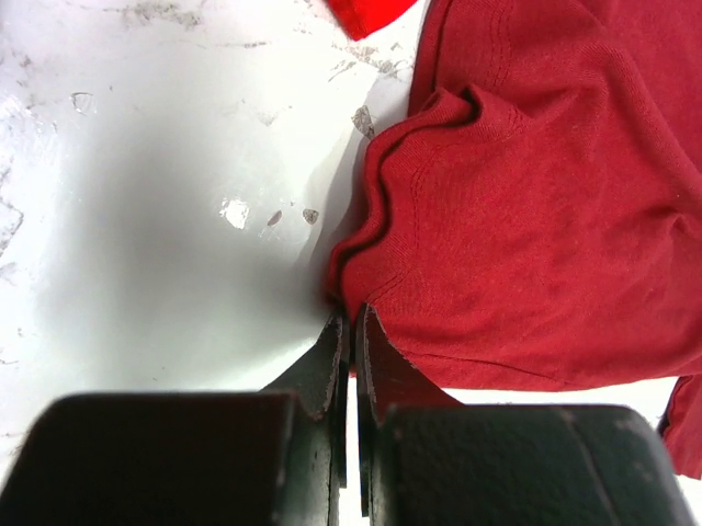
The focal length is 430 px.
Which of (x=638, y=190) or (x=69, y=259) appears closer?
(x=69, y=259)

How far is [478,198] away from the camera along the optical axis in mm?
156

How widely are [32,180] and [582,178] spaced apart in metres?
0.188

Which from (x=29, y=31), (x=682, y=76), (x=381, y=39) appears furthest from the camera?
(x=682, y=76)

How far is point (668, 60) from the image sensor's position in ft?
0.634

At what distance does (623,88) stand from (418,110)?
8.9cm

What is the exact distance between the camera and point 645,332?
9.50 inches

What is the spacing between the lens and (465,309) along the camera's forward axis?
0.554 feet

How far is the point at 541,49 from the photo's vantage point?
0.487 ft

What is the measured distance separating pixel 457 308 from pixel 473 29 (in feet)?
0.324

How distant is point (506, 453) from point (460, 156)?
13.0cm

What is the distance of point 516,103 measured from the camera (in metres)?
0.154

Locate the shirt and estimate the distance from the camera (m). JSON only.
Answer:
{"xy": [527, 219], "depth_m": 0.172}

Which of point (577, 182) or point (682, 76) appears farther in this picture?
point (682, 76)

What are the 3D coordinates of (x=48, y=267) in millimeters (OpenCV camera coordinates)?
(-75, 1, 103)

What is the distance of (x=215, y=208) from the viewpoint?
120 mm

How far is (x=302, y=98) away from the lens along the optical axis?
123mm

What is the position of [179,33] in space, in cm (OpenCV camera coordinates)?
(-4.3, -5.6, 10.3)
